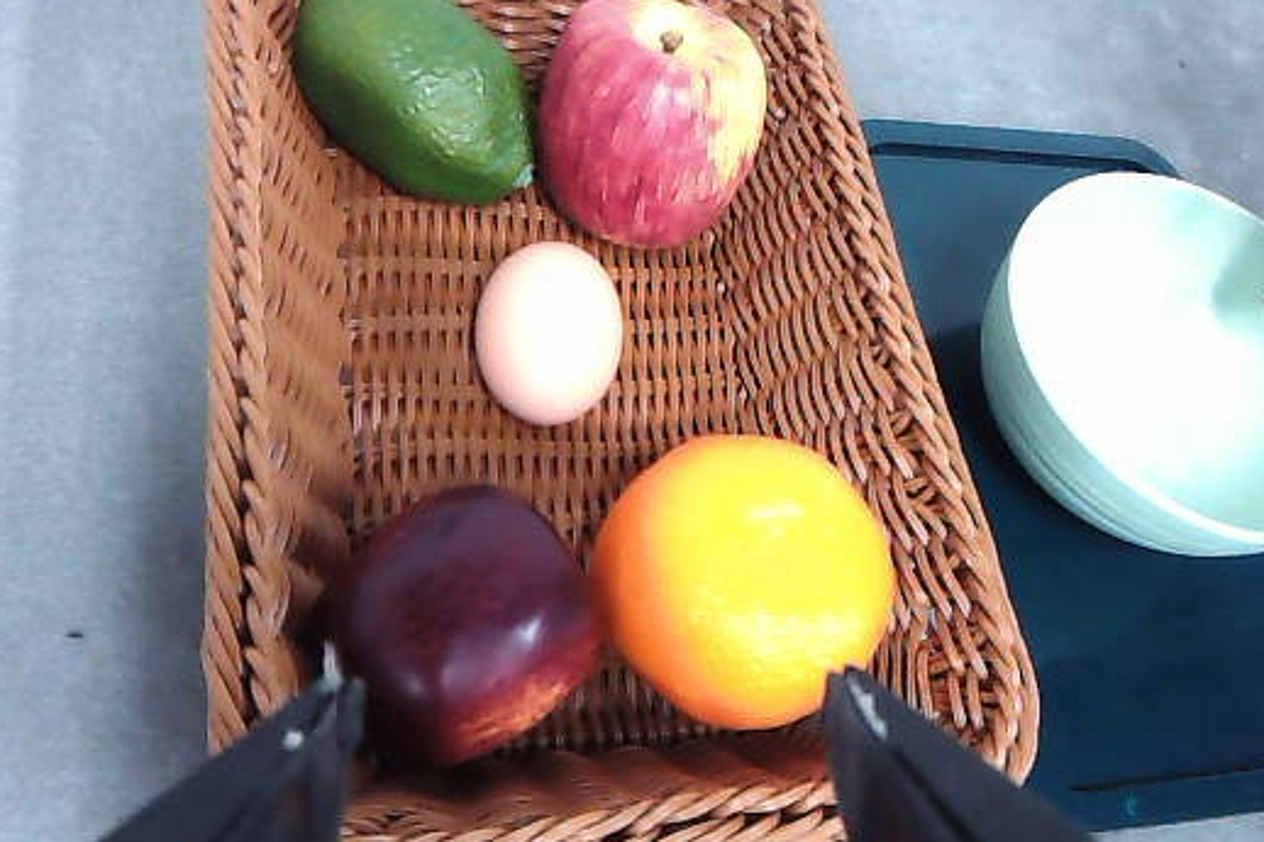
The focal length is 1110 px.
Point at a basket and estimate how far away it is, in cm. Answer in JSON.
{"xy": [774, 328], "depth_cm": 36.0}
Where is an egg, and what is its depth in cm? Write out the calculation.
Location: (547, 323)
Edge pixels: (539, 245), (558, 422)
Apparent span = sqrt((558 - 539)^2 + (422 - 245)^2) = 178 px
Actual span ≈ 5.3 cm
Depth = focal length * actual span / apparent span = 1110 * 5.3 / 178 = 33.1 cm
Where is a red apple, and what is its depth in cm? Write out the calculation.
Location: (655, 84)
Edge pixels: (619, 239), (678, 3)
Apparent span = sqrt((678 - 619)^2 + (239 - 3)^2) = 243 px
Actual span ≈ 7.3 cm
Depth = focal length * actual span / apparent span = 1110 * 7.3 / 243 = 33.3 cm
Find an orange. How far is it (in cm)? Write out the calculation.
Location: (743, 560)
Edge pixels: (639, 671), (848, 483)
Apparent span = sqrt((848 - 639)^2 + (671 - 483)^2) = 281 px
Actual span ≈ 7.2 cm
Depth = focal length * actual span / apparent span = 1110 * 7.2 / 281 = 28.4 cm
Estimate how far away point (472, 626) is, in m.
0.24
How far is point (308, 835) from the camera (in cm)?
10.6
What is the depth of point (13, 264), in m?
0.33
